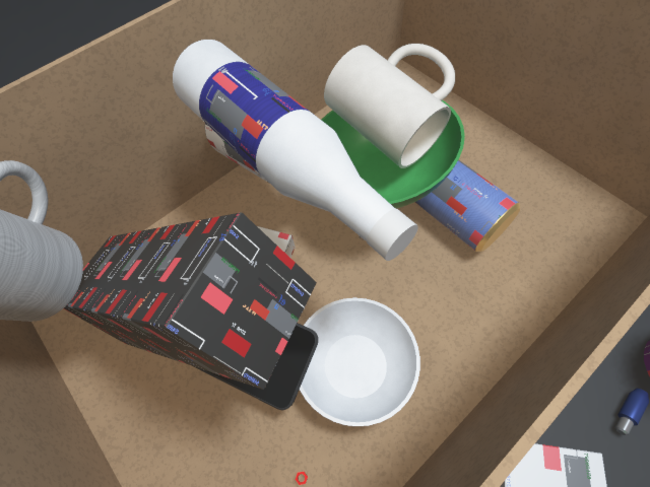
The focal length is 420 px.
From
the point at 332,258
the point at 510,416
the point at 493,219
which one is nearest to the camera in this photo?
the point at 510,416

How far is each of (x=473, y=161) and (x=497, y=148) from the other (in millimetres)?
39

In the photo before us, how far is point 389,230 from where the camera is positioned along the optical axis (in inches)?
10.08

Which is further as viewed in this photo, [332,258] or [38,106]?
[332,258]

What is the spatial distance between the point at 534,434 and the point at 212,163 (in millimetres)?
436

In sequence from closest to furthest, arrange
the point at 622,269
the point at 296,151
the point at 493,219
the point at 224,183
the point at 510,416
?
1. the point at 510,416
2. the point at 296,151
3. the point at 622,269
4. the point at 493,219
5. the point at 224,183

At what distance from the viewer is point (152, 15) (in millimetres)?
344

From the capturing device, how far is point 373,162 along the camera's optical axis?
457 millimetres

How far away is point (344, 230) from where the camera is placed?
1.594 feet

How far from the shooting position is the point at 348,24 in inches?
19.97

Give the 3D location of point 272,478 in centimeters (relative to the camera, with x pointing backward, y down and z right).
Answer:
(-36.9, 20.9, -4.6)

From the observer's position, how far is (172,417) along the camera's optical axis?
39.8 centimetres

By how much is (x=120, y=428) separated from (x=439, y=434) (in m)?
0.300

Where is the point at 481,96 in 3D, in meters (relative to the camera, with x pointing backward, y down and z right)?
(-0.549, -0.194, 0.208)

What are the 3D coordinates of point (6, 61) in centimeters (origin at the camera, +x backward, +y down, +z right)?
(-67.3, -29.6, -51.6)

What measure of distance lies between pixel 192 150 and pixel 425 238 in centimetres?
28.3

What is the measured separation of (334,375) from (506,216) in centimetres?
23.1

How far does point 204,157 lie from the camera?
19.28 inches

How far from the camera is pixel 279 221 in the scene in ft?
1.629

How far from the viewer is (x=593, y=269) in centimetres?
44.7

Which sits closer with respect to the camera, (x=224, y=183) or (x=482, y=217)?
(x=482, y=217)

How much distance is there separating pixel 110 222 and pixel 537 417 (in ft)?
1.446

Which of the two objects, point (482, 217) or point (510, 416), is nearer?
point (510, 416)
